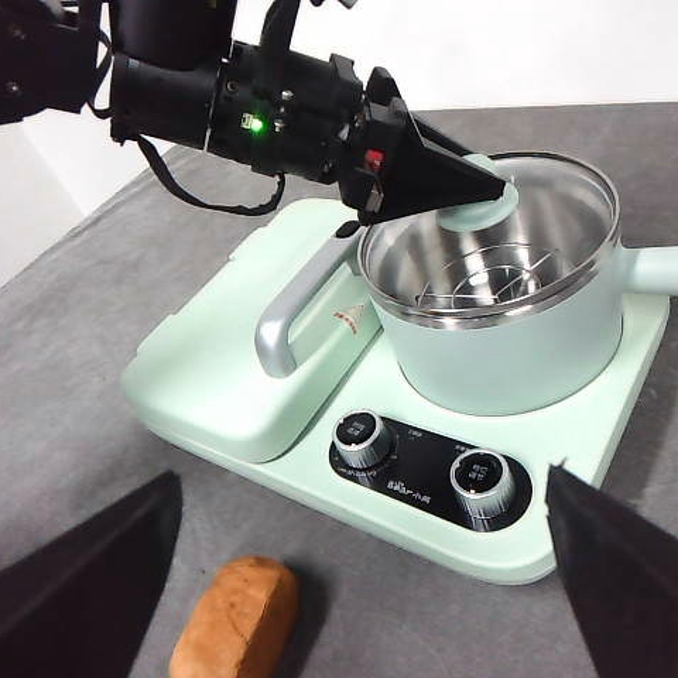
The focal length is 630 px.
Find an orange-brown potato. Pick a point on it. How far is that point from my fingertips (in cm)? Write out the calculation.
Where the fingertips would meet: pixel (368, 489), depth ≈ 12.3 cm
Orange-brown potato: pixel (236, 616), depth ≈ 36.4 cm
Forward = object depth - fingertip depth = 36.4 - 12.3 = 24.1 cm
Right of the fingertips ≈ -7.3 cm
Down from the fingertips ≈ 13.0 cm
Straight-line distance = √(forward² + right² + down²) = √(24.1² + (-7.3)² + 13.0²) = 28.3 cm
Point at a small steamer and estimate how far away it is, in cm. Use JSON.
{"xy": [507, 355], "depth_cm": 35.6}
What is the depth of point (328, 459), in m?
0.412
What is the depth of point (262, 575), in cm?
38.0
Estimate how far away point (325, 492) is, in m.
0.395
